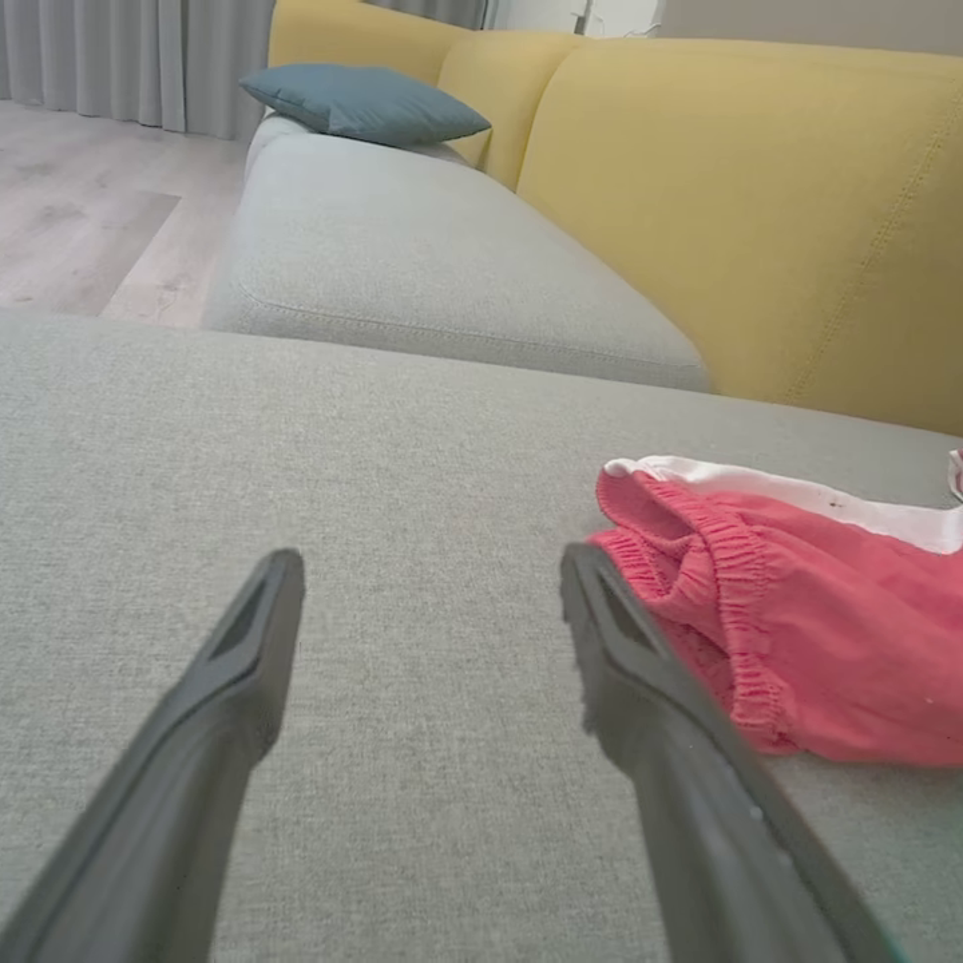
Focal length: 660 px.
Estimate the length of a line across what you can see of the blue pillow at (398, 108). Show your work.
Actual size ≈ 65.3 cm
Edge pixels: (243, 79), (489, 126)
Apparent size = sqrt((489 - 243)^2 + (126 - 79)^2) = 250 px
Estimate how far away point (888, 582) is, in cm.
25.7
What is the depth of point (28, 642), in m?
0.205
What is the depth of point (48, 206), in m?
1.811
